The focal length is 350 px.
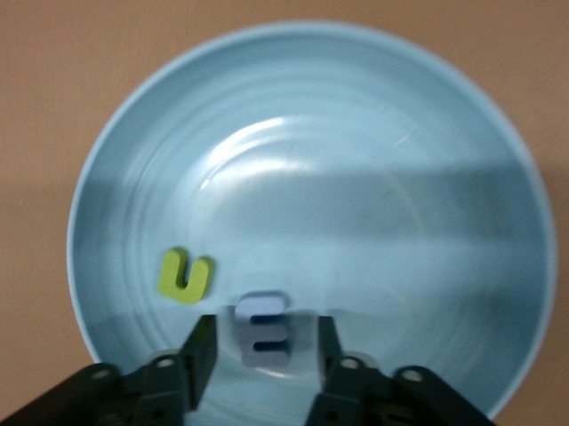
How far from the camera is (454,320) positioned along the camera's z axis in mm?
156

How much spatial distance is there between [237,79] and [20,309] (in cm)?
16.9

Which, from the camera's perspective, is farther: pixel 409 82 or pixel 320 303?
pixel 320 303

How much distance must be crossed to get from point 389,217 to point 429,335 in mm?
59

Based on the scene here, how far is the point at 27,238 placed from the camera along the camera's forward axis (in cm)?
17.8

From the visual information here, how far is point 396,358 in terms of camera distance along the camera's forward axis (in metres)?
0.162

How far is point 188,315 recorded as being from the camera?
0.171m

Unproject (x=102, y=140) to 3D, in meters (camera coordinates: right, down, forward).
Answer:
(-0.075, -0.031, 0.139)

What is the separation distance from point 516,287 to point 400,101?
0.090 meters

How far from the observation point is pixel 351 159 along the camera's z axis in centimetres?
15.3

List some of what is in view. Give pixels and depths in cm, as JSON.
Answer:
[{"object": "sky-blue round plate", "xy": [374, 178], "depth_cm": 15.4}]

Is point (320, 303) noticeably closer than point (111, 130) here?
No

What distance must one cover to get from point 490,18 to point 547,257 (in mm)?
101

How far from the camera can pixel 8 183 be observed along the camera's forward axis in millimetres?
174

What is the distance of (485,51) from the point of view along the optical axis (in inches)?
5.70

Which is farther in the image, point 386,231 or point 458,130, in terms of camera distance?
point 386,231

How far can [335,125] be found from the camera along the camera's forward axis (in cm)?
15.1

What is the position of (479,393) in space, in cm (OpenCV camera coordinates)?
(8.2, 7.6, 14.6)
